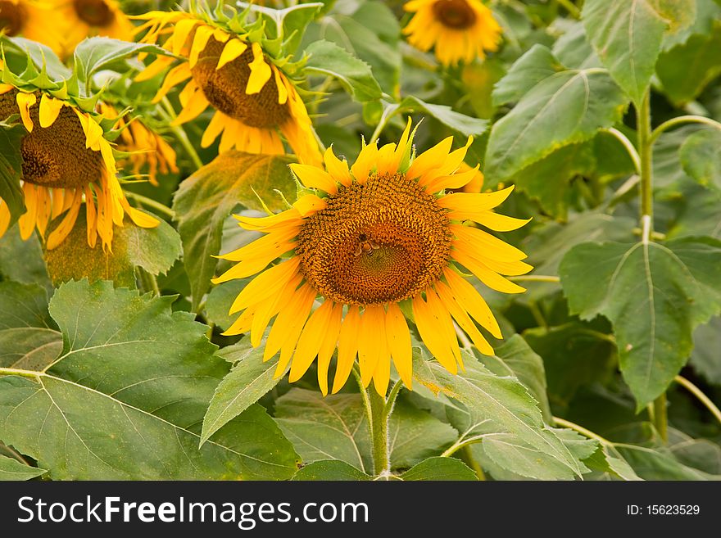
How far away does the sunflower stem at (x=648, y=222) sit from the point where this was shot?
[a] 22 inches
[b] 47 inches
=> b
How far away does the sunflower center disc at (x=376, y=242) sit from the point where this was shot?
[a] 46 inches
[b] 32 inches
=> b
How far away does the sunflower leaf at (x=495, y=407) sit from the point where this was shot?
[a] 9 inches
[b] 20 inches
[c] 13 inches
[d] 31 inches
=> d
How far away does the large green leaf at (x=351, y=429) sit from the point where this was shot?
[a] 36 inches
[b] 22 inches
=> a
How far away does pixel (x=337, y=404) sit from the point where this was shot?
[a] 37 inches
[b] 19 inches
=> a
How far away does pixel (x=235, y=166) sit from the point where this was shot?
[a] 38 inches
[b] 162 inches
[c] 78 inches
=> a
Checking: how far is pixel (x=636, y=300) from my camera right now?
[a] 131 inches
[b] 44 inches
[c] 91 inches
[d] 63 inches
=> b
